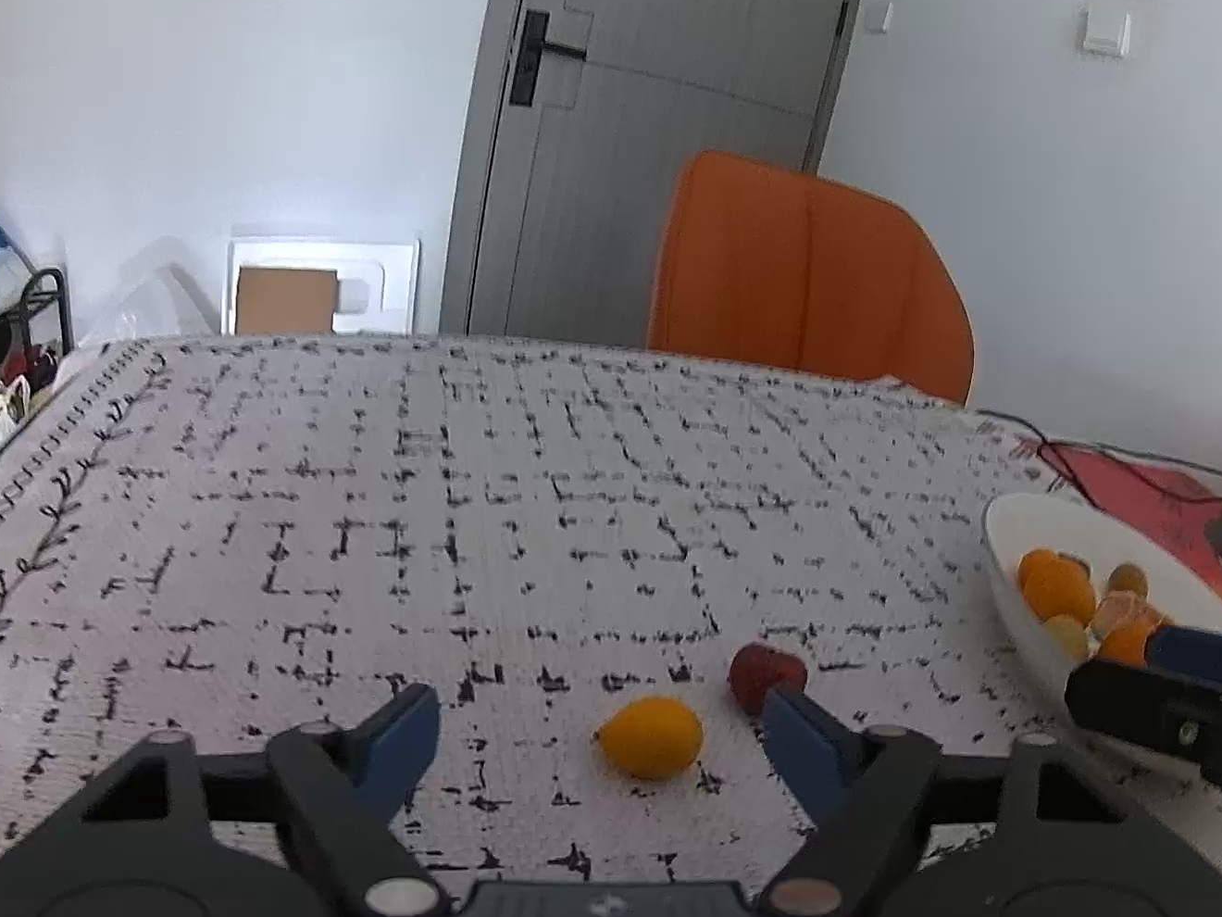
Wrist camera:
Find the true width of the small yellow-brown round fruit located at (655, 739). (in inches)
1.1 inches
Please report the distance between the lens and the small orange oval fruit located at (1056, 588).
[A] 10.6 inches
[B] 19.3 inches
[A]
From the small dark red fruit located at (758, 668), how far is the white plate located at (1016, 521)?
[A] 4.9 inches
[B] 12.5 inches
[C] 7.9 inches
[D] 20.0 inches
[C]
